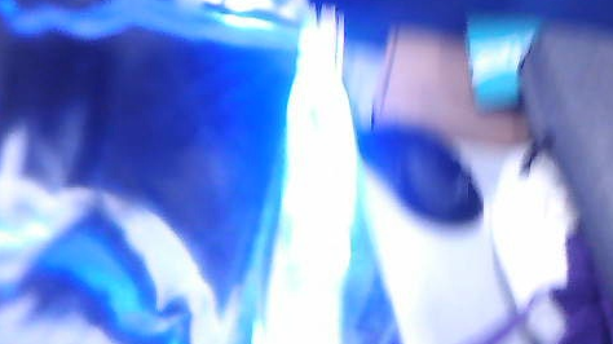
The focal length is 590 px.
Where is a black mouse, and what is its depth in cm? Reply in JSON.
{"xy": [419, 166], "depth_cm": 43.4}
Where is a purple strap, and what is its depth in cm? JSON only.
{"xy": [591, 342], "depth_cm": 27.2}
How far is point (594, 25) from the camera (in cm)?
60.1
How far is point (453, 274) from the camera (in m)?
0.380
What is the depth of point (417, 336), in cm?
33.6
